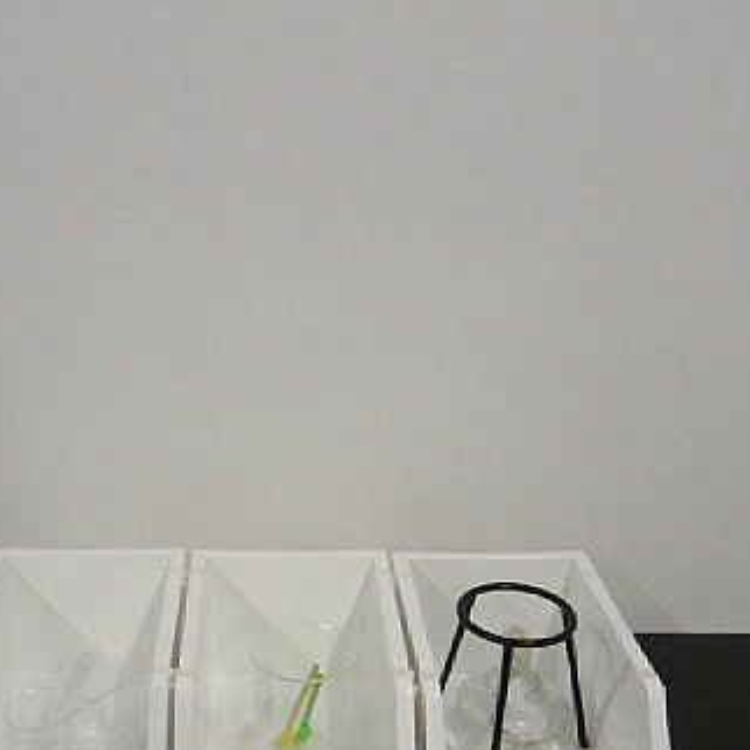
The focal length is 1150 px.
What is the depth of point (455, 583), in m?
0.90
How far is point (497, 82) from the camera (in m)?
0.82
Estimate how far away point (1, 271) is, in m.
0.87
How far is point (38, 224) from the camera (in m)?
0.85
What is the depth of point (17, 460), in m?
0.93
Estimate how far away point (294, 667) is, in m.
0.92
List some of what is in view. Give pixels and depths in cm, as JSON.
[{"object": "black metal tripod stand", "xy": [464, 611], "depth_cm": 89.7}, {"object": "round glass flask", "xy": [527, 744], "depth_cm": 83.7}, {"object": "glass beaker with droppers", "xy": [296, 676], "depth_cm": 92.2}, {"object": "clear glassware in left bin", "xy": [50, 727], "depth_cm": 85.7}]
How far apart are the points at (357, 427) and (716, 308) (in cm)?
29.3
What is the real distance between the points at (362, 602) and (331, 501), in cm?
9.5
